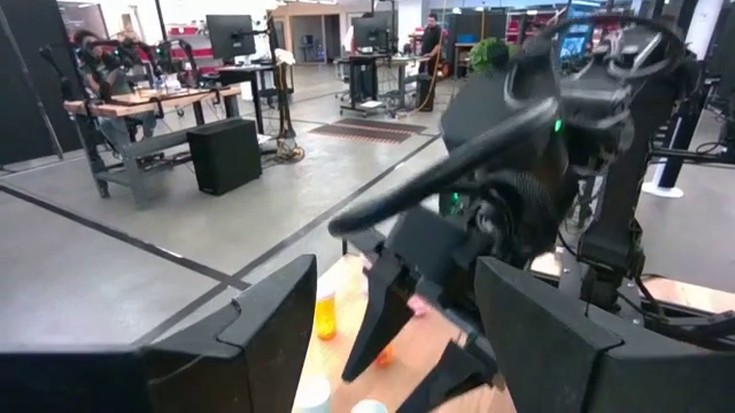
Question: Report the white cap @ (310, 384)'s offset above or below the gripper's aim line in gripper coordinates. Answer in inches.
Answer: 6.4 in down

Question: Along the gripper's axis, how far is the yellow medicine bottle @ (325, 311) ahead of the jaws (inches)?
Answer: 9.1 in

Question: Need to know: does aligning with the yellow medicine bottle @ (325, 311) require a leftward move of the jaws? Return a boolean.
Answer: True

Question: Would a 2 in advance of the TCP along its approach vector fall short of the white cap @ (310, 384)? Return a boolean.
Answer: True

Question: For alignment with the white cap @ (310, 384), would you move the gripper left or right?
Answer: Left

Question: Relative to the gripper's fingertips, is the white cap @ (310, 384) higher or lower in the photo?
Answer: Lower

